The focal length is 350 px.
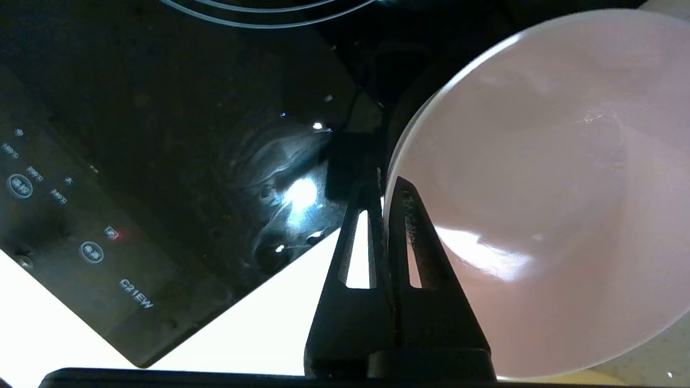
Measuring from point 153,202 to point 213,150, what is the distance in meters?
0.044

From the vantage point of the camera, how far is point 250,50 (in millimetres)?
142

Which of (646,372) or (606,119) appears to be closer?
(606,119)

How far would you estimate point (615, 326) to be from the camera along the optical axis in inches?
6.03

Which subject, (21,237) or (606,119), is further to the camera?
(21,237)

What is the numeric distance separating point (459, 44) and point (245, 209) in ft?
0.388

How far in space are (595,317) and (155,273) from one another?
219 mm

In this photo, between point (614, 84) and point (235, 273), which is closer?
point (614, 84)

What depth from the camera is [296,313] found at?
19.1cm

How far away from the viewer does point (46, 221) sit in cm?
18.2

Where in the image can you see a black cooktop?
(135, 161)

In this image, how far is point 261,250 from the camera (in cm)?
17.6

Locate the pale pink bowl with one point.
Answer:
[539, 188]

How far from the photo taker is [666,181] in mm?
144

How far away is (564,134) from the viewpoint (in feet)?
0.493

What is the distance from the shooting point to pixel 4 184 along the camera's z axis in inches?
6.95

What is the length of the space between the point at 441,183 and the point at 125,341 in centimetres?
20.3

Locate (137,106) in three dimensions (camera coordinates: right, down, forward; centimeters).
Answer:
(-9.4, -4.2, 15.6)

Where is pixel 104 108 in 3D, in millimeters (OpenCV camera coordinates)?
(-110, -42, 158)
